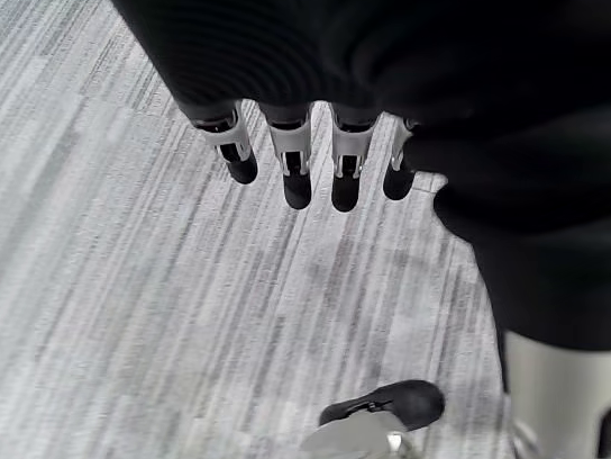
Guess how far the spot at (133, 352) is from the lens. [mm] Answer: Roughly 511 mm.
what is the distance from camera to the spot at (23, 64) minus the distance to the spot at (12, 281)
[mm] Answer: The spot at (23, 64) is 105 mm farther back.
How far is the spot at (585, 437) from where the picture was taken, in mm? Answer: Somewhere near 68 mm.
How far back from the lens is the spot at (80, 248), in mm? Answer: Somewhere near 559 mm.
